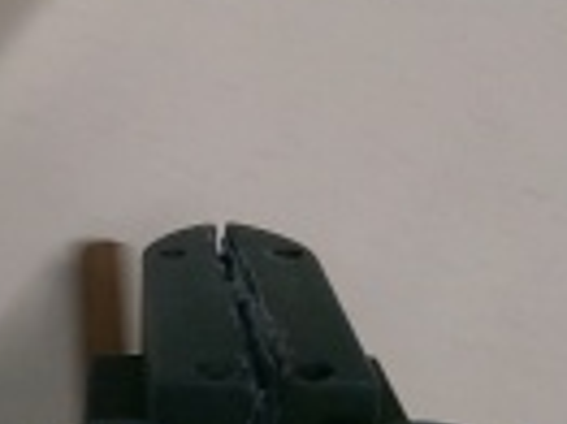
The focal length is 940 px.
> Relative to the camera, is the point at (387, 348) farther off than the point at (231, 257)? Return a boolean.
True
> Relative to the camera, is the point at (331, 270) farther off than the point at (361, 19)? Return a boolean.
False
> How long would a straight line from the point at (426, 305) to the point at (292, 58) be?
approx 1.8 inches
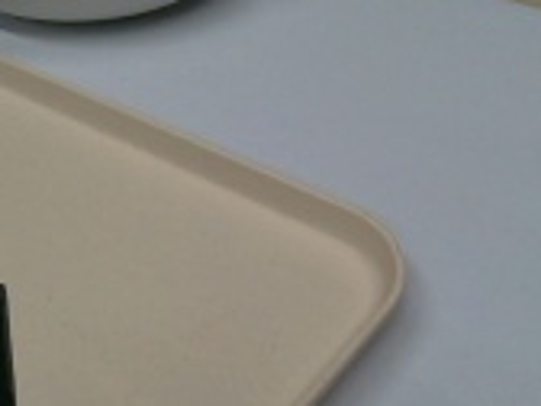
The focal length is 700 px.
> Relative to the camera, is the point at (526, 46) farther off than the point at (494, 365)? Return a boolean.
True
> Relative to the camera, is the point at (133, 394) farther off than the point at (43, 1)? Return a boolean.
False
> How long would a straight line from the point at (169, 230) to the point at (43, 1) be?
approx 6.8 inches
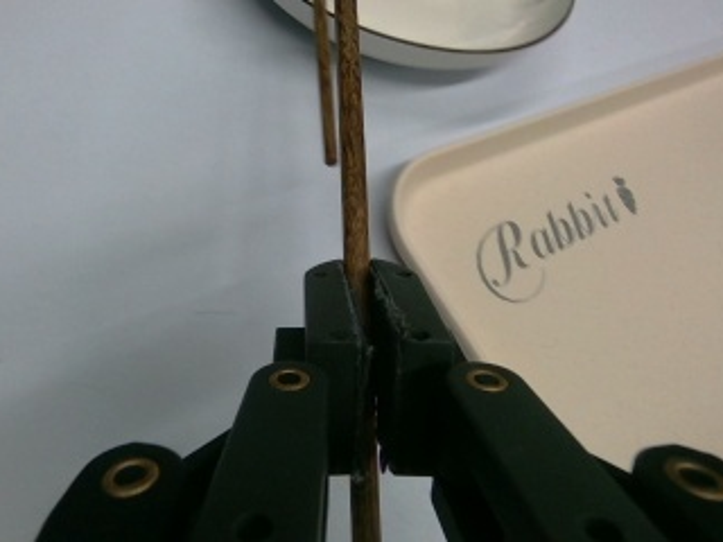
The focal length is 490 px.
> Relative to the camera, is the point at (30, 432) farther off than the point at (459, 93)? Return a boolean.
False
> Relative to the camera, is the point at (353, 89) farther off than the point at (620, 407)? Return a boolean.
False
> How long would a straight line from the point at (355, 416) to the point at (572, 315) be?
approx 6.0 inches
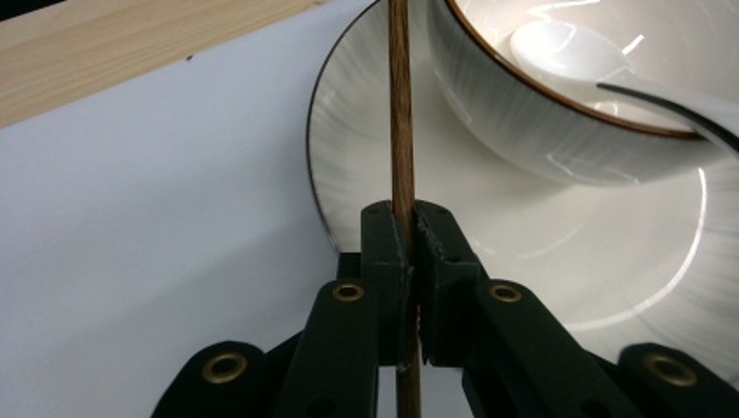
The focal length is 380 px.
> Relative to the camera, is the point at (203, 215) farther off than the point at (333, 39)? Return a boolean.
False
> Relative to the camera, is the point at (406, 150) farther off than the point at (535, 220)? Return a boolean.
False
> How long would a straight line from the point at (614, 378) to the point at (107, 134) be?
approx 7.8 inches
